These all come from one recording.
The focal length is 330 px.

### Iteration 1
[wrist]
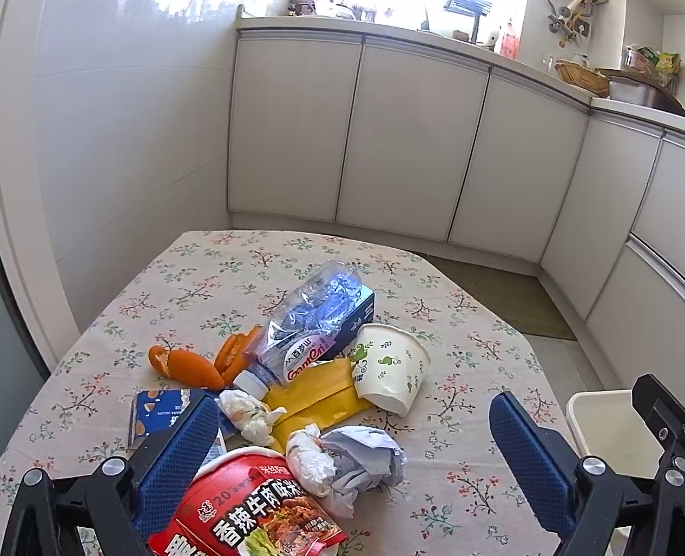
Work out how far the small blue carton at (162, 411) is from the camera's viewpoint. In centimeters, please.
25.2

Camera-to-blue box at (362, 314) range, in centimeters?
40.0

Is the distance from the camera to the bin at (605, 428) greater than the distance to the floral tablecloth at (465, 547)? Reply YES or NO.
YES

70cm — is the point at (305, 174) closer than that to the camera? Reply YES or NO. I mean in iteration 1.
NO


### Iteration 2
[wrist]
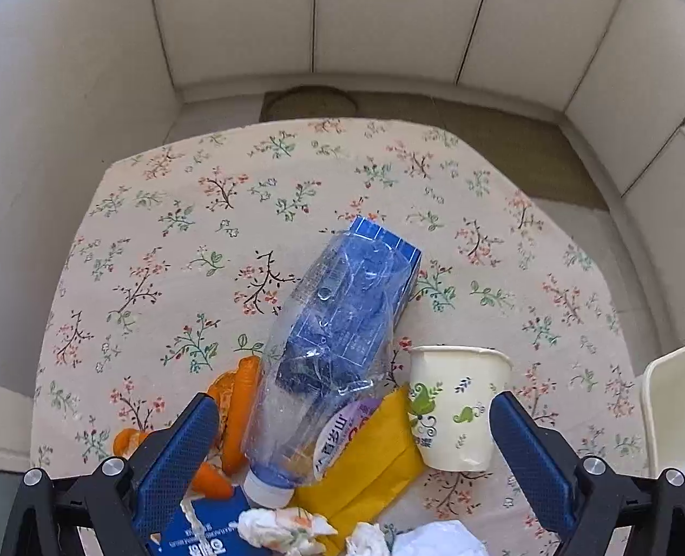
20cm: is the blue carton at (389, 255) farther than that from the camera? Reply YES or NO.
YES


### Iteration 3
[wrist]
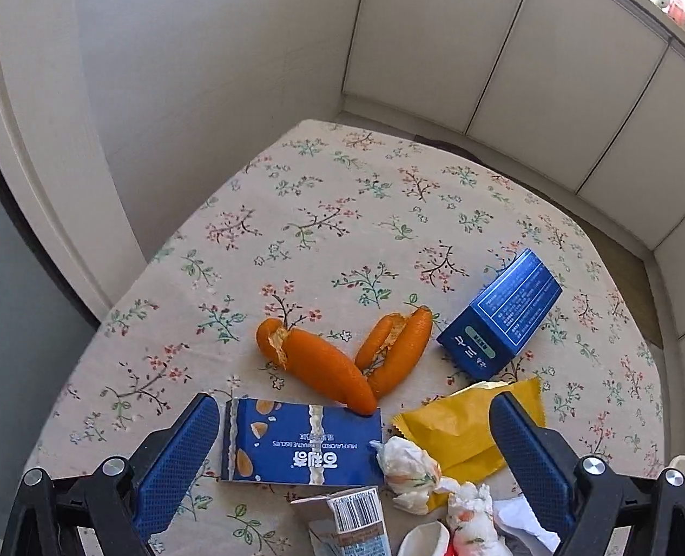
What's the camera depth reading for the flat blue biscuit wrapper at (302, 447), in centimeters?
18.9

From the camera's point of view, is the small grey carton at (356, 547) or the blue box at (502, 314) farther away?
blue box

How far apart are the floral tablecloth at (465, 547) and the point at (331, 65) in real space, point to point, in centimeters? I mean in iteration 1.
111.3

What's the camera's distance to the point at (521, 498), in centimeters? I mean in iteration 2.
19.1

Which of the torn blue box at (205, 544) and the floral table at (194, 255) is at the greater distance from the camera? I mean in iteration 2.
floral table

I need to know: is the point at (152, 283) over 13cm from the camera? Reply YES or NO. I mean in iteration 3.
YES

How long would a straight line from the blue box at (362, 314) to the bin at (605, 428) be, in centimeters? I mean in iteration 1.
43.3

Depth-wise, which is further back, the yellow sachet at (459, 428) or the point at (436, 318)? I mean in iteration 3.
point at (436, 318)

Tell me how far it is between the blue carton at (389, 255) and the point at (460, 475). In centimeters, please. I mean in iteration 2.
17.2

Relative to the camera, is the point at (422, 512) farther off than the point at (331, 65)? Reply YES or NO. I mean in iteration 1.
NO

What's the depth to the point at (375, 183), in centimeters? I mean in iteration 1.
106.5

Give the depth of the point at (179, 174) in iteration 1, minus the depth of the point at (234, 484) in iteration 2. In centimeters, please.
57.5

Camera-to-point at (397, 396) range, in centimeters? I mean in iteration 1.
28.7

